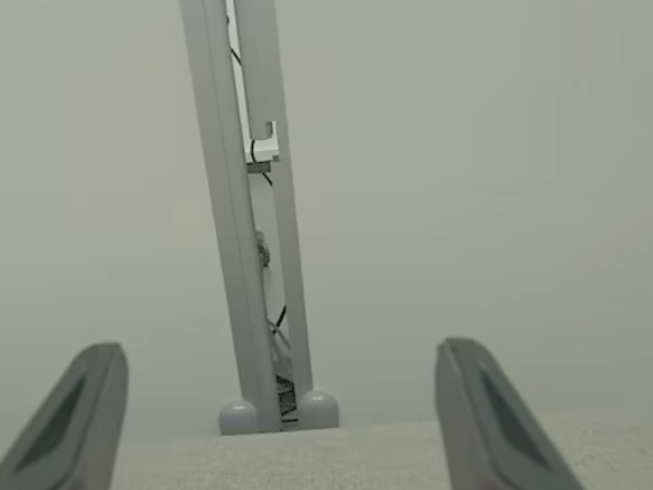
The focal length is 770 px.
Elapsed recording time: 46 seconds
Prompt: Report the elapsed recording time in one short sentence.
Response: The elapsed recording time is 46 seconds.

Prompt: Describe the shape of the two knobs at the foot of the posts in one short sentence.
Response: They are short and stubby with rounded, dome-like tops.

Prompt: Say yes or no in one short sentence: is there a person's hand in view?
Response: No, there is no person's hand in view.

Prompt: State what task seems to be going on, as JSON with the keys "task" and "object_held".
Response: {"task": "unclear; the open gripper is facing a pale surface and a grey frame", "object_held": null}

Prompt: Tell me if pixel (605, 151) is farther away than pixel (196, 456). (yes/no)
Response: yes

